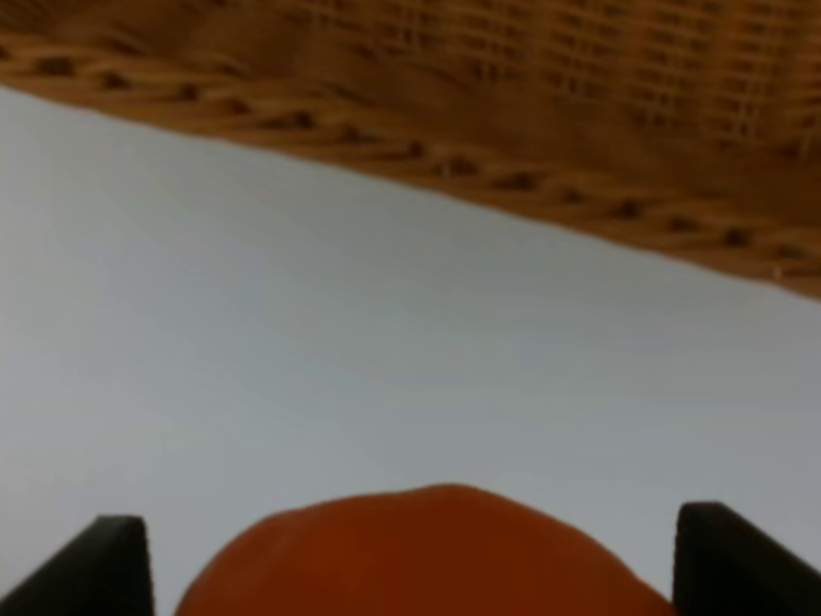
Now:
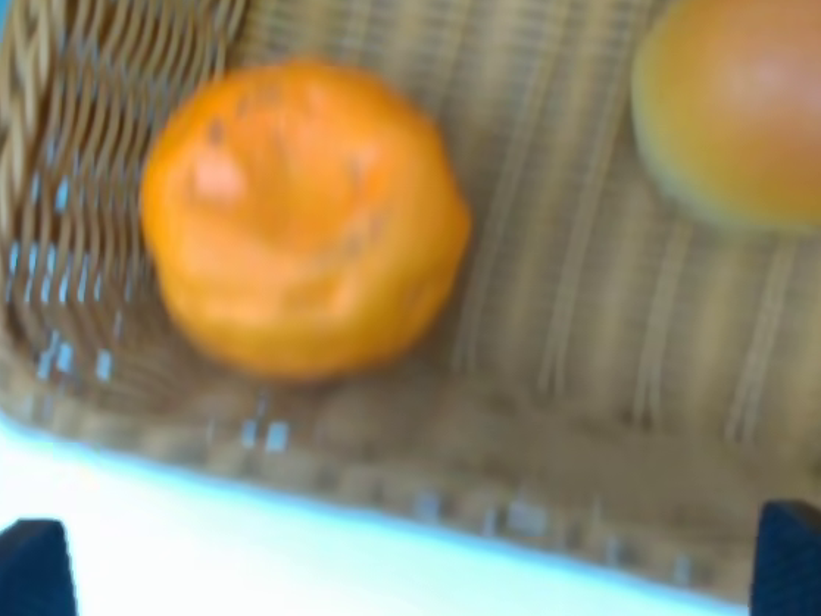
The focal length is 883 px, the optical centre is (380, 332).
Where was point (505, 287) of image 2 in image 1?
out of view
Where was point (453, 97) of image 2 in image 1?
out of view
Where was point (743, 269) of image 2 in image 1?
out of view
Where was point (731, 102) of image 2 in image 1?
out of view
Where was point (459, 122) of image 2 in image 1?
out of view
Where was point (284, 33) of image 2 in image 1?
out of view
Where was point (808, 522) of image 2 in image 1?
on the gripper
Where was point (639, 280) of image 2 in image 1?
out of view
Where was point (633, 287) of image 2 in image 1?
out of view
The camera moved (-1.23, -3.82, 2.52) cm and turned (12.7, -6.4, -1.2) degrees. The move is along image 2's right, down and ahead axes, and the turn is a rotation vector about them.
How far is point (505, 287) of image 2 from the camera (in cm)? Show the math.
In image 1: out of view, so can't triangulate
Estimated depth ≈ 24.4 cm
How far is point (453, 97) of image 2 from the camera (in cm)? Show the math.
In image 1: out of view, so can't triangulate
Estimated depth ≈ 24.8 cm
